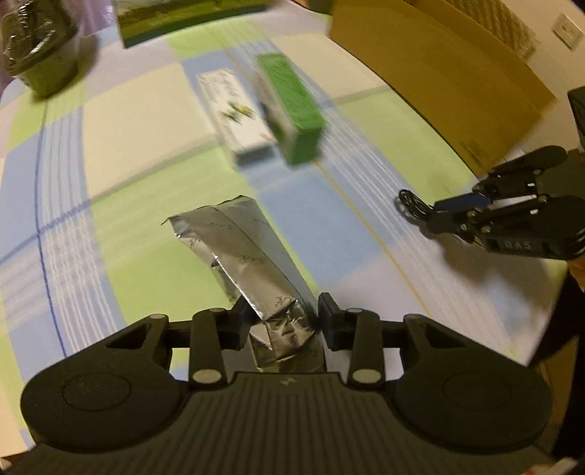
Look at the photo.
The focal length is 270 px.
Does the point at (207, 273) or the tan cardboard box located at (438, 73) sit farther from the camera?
the tan cardboard box located at (438, 73)
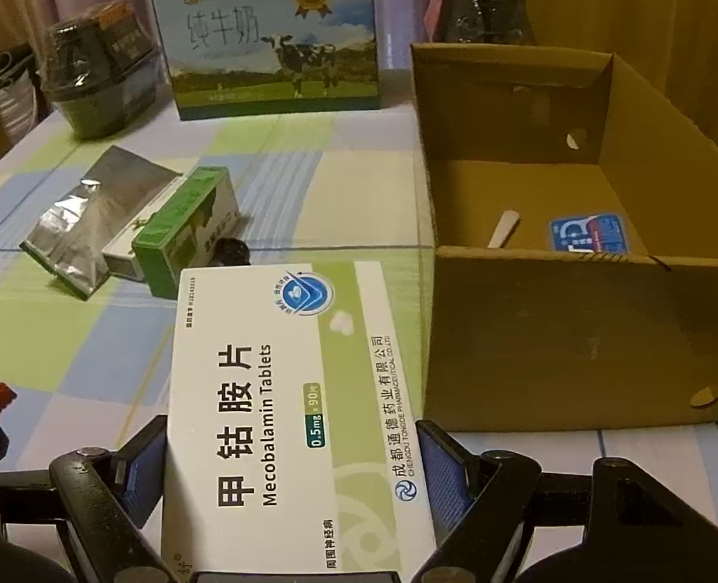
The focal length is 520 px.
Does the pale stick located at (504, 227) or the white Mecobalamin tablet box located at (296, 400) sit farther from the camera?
the pale stick
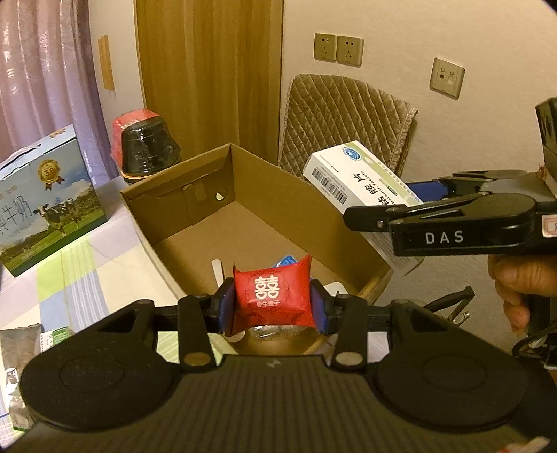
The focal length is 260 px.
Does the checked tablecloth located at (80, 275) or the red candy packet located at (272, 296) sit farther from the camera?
the checked tablecloth
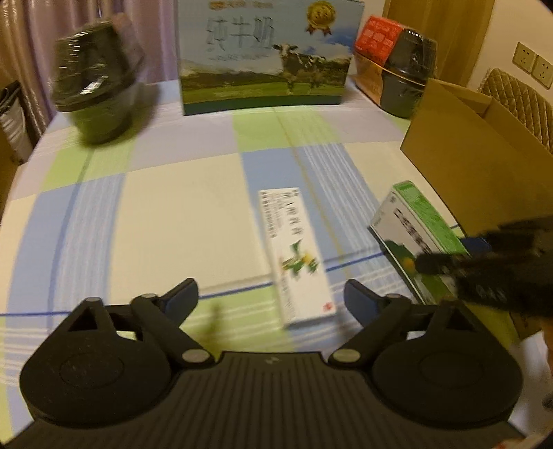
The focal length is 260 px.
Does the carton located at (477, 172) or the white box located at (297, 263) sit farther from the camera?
the carton
